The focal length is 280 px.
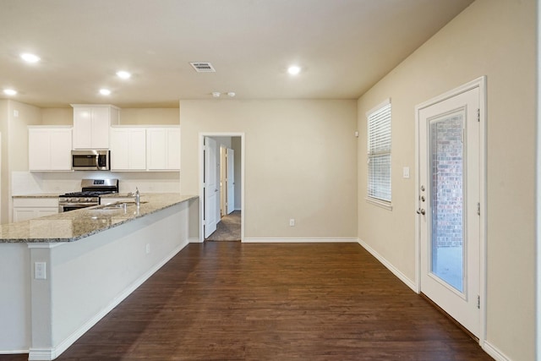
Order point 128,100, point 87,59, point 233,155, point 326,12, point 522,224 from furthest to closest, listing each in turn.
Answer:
point 233,155
point 128,100
point 87,59
point 326,12
point 522,224

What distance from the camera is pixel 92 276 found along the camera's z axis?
7.94ft

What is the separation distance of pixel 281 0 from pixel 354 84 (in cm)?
241

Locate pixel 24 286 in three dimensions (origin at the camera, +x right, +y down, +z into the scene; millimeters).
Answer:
(-1776, 761, 2006)

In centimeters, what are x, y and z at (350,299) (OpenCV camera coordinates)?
(83, 124, 290)

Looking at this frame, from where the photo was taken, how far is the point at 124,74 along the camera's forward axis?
3.83m

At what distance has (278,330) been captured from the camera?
7.67 ft

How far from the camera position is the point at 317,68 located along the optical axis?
364cm

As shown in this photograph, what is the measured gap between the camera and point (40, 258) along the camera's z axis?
6.44ft

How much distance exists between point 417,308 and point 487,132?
5.76ft

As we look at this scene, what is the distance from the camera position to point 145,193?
5684 millimetres

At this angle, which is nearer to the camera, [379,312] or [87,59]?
[379,312]

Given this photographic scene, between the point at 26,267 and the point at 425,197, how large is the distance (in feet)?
11.6

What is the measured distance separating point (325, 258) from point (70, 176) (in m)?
5.34

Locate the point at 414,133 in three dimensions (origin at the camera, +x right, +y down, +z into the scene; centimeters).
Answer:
(162, -53, 312)

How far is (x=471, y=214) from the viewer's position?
7.37 feet

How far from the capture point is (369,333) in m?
2.31

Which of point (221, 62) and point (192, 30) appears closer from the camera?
point (192, 30)

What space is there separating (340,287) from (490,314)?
1452 mm

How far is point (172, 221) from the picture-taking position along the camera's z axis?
4.40m

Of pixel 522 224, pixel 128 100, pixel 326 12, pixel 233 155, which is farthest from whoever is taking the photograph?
pixel 233 155

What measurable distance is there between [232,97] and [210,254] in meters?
2.74

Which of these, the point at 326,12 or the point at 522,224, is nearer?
the point at 522,224
